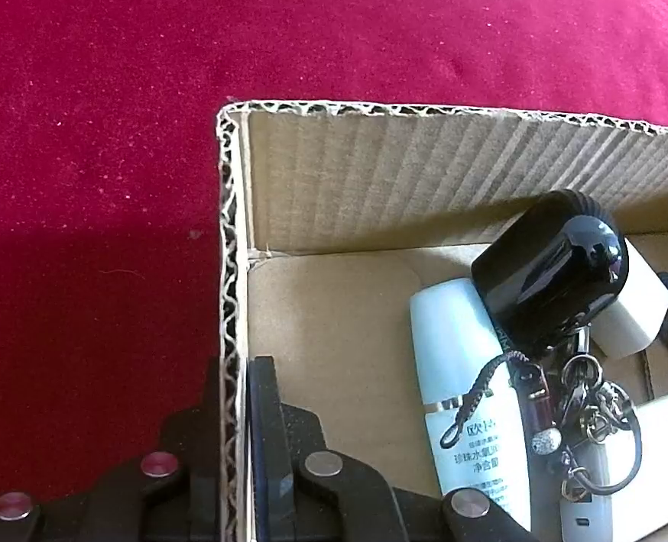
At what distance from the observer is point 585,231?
11.1 cm

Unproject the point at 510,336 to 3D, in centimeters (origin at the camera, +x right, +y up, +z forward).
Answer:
(5.2, -1.9, 12.8)

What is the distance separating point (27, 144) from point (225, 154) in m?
0.128

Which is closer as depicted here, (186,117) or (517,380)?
(517,380)

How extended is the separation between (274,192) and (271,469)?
2.59 inches

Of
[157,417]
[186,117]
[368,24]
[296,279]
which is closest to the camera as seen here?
[157,417]

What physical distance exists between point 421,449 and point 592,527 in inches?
2.43

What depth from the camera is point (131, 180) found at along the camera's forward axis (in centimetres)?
15.2

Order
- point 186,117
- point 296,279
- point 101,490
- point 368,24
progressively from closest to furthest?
point 101,490 < point 296,279 < point 186,117 < point 368,24

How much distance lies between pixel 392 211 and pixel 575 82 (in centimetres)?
15.3

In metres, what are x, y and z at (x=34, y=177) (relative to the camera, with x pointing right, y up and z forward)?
(-0.112, 0.035, 0.148)

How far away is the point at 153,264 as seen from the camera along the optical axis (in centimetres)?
14.1

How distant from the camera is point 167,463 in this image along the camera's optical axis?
76 millimetres

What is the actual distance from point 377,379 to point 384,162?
0.063 m

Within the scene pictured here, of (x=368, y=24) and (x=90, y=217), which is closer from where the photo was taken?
(x=90, y=217)

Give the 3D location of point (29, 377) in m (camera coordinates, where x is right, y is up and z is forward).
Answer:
(-0.093, -0.035, 0.121)

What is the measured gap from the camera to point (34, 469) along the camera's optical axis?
110 millimetres

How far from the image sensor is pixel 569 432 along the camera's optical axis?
12.0 cm

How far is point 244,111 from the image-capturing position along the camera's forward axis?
86mm

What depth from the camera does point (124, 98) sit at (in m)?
0.167

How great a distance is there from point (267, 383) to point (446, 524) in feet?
0.174

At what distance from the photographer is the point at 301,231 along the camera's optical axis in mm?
134

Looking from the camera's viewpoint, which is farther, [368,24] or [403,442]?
[368,24]
